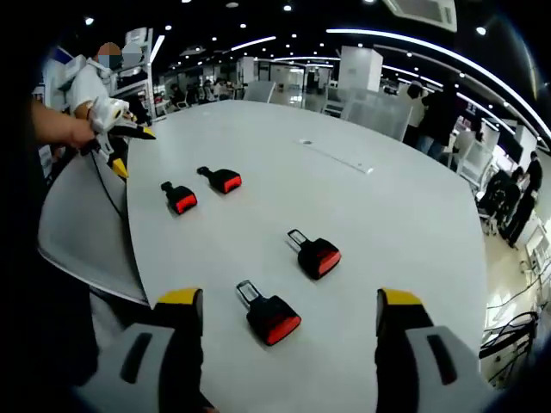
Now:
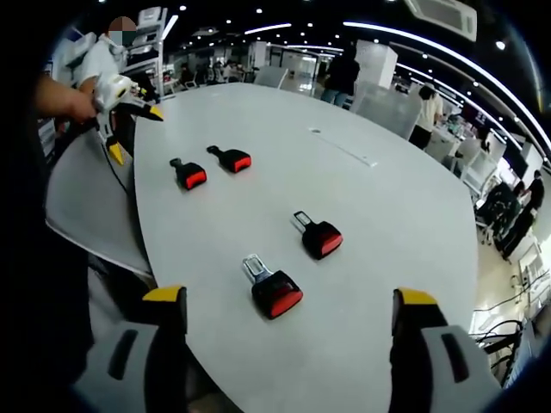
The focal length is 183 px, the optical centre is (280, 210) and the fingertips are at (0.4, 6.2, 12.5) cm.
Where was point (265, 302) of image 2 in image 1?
[261, 329]
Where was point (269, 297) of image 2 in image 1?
[265, 324]
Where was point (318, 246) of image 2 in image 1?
[314, 266]
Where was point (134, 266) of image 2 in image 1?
[128, 294]
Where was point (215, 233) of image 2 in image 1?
[207, 257]
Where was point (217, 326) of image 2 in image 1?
[214, 352]
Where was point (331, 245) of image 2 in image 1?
[329, 264]
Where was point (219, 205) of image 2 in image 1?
[210, 228]
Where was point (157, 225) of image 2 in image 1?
[150, 251]
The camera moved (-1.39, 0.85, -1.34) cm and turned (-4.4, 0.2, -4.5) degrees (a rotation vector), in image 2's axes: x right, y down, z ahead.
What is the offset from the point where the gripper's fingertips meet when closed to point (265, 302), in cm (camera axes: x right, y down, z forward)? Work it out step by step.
Same point in image 1: (261, 329)
Lens distortion: too large to triangulate
Depth ≈ 19.0 cm
Right of the camera ≈ -1.8 cm
Down from the camera ≈ 10.5 cm
From the fingertips = (right, down, depth) - fingertips = (-1.8, 10.5, 19.0) - (0.4, 6.2, 12.5) = (-2.2, 4.3, 6.5) cm
Between the fingers? no
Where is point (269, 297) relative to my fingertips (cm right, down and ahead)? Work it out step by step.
Same point in image 1: (265, 324)
Lens distortion: too large to triangulate
Depth ≈ 19.1 cm
Right of the camera ≈ -1.3 cm
Down from the camera ≈ 9.9 cm
From the fingertips = (right, down, depth) - fingertips = (-1.3, 9.9, 19.1) - (0.4, 6.2, 12.5) = (-1.7, 3.7, 6.6) cm
Between the fingers? no
